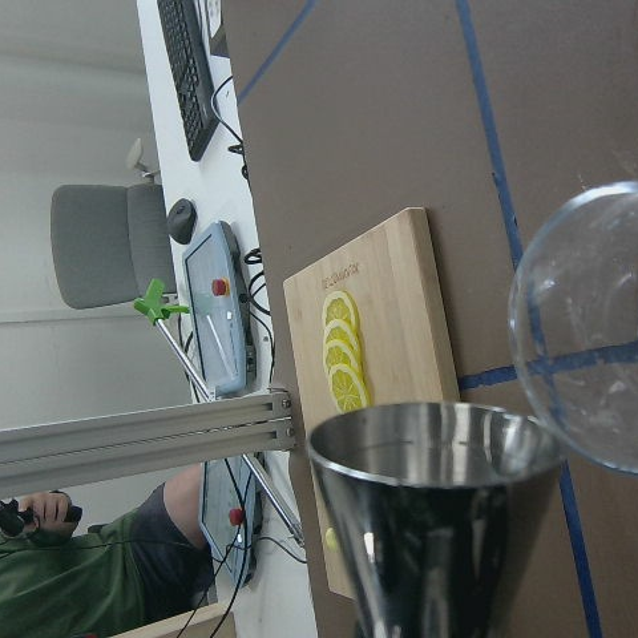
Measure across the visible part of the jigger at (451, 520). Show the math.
True size: about 6.2 cm
Opposite edges: (332, 520), (540, 520)
Size in the image = 540 - 332 = 208 px
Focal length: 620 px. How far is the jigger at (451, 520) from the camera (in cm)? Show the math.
Depth = focal length * true size / size in the image = 620 * 6.2 / 208 = 18.5 cm
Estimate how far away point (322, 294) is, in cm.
60.3
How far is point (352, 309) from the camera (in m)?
0.554
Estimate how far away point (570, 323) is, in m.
0.163
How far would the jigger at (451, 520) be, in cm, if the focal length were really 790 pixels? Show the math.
Depth = focal length * true size / size in the image = 790 * 6.2 / 208 = 23.5 cm
